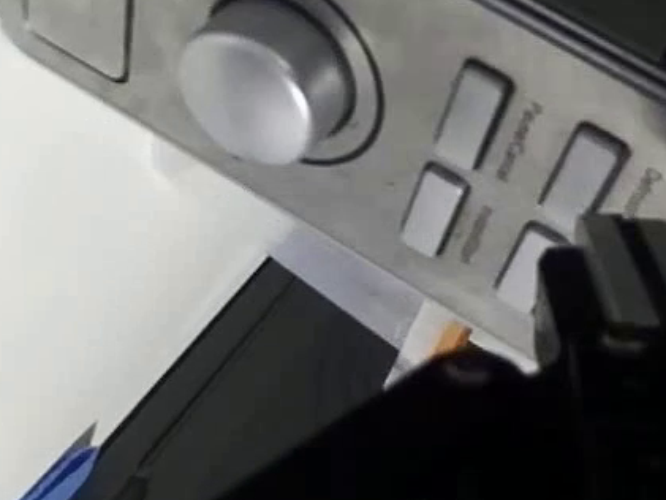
* **the round knob at (266, 79) observed depth:** 20.3cm
* **the point at (505, 345) distance from lens:** 23.1cm
* **the point at (386, 331) z-depth:** 42.8cm
* **the point at (241, 344) vs the point at (54, 149) depth delta:** 27.9cm
* **measured depth of the point at (227, 375):** 65.1cm
